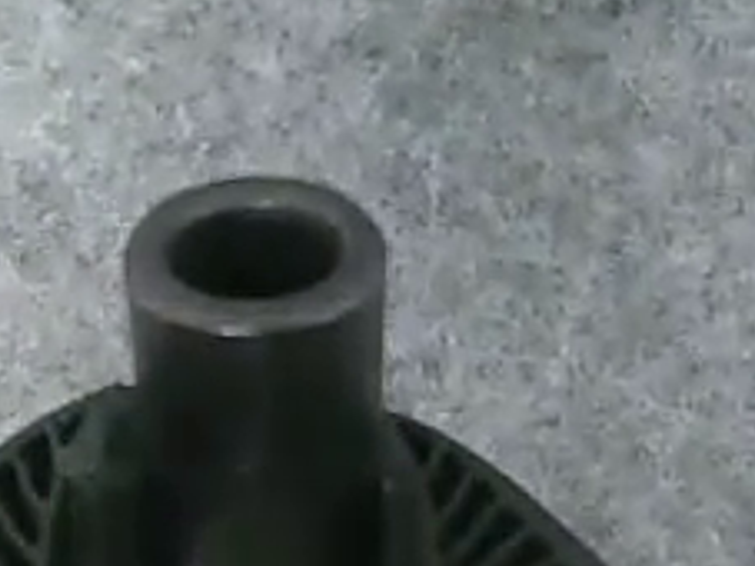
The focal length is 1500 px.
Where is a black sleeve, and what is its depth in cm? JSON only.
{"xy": [254, 401], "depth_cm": 11.1}
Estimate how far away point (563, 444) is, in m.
0.210
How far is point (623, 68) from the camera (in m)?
0.217
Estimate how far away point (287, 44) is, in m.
0.222
